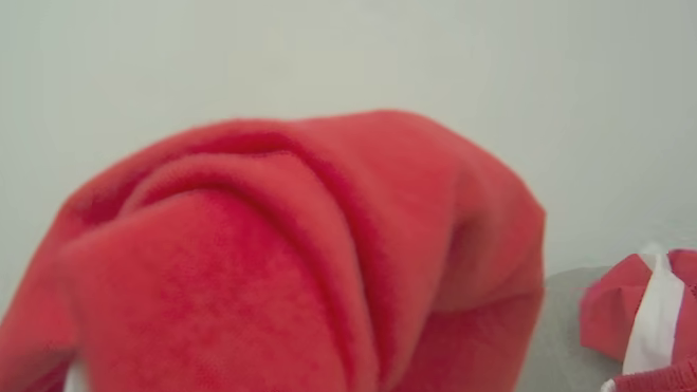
### What depth does the camera see pixel column 594, row 257 at?
(A) 372 mm
(B) 683 mm
(C) 1256 mm
(B)

### When you look at this photo, can you tell me which of the two, pixel column 327, row 2 or pixel column 3, row 239, is positioned farther away from the camera that took it?
(A) pixel column 3, row 239
(B) pixel column 327, row 2
(A)

### does pixel column 423, row 17 sit further than 300 mm away from the lens
(A) Yes
(B) No
(A)

### how far apart pixel column 594, row 257 and pixel column 580, row 390
(A) 333 mm
(B) 203 mm
(A)

